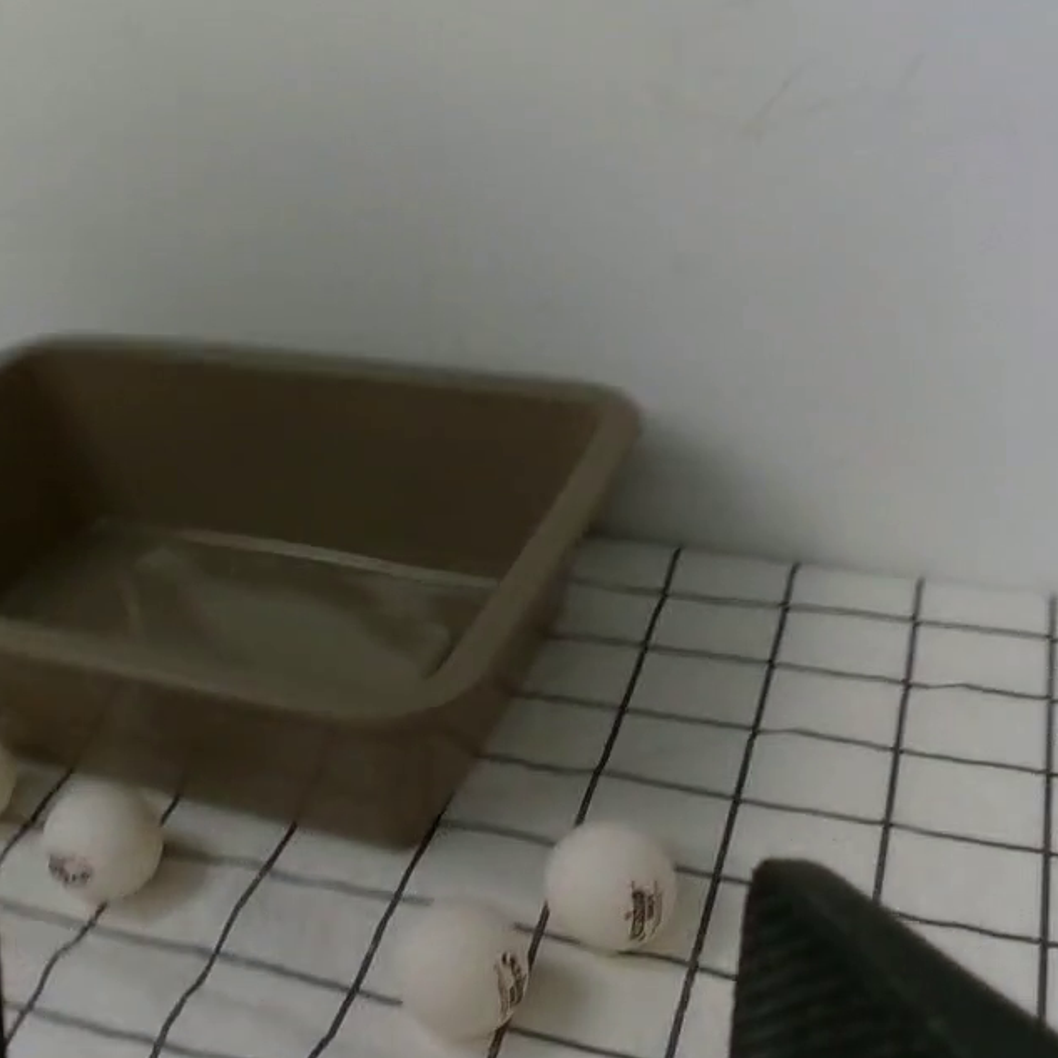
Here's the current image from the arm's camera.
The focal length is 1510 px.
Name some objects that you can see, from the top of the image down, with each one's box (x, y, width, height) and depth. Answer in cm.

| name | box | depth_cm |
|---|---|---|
| white ball | [42, 784, 122, 120] | 51.3 |
| white ball | [545, 824, 132, 129] | 46.7 |
| white ball | [394, 901, 136, 140] | 45.0 |

